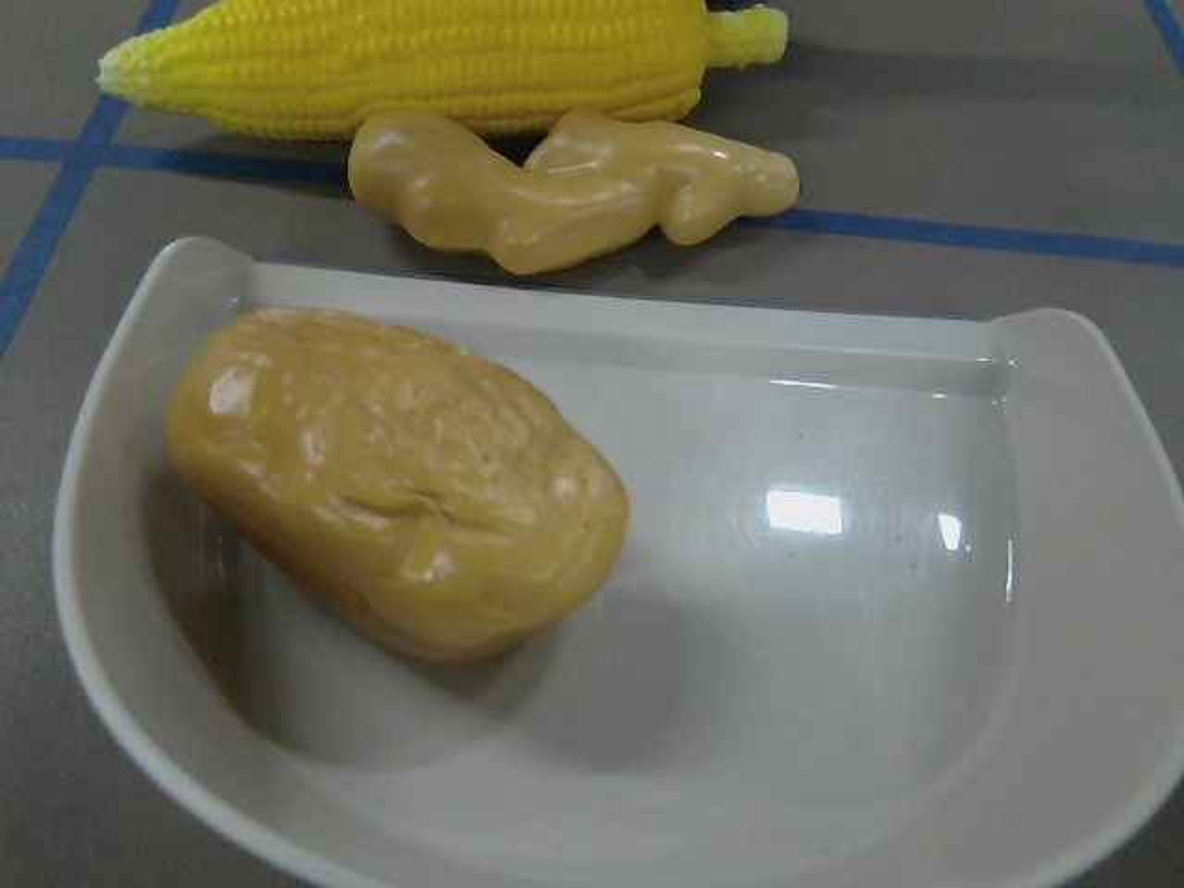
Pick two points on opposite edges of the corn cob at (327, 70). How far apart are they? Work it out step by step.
Physical span ≈ 17.5 cm
Opposite edges: (100, 70), (703, 70)
Apparent span = 703 - 100 = 603 px
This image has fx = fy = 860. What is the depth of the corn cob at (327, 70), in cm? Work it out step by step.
Depth = focal length × physical span / apparent span = 860 × 17.5 / 603 = 25.0 cm
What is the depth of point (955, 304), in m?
0.264
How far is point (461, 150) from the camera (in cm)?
23.7
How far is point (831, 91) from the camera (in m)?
0.314
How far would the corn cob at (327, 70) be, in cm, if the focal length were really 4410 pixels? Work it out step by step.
Depth = focal length × physical span / apparent span = 4410 × 17.5 / 603 = 128.0 cm
